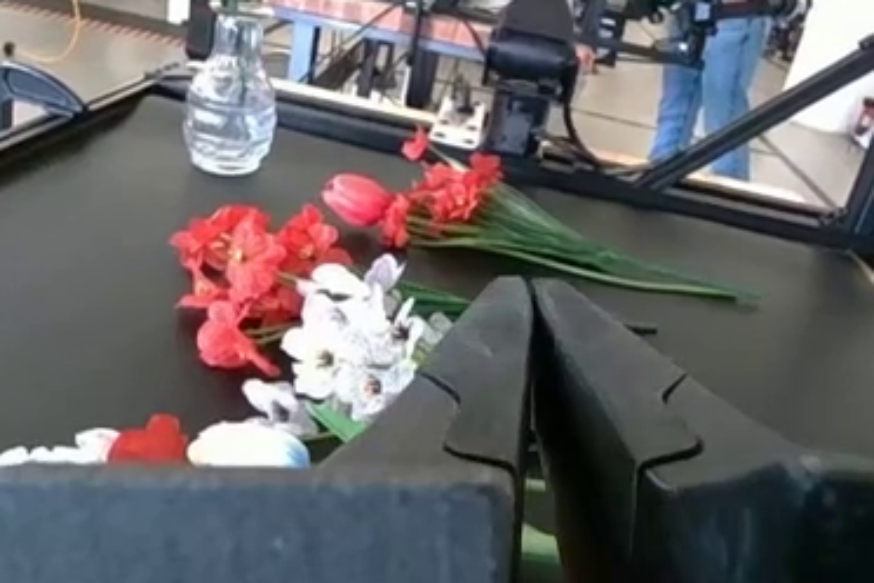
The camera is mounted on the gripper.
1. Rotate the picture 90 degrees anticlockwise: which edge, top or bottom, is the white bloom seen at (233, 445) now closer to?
bottom
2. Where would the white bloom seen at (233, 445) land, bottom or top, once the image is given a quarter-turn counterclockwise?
bottom
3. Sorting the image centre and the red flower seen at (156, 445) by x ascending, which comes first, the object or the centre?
the object
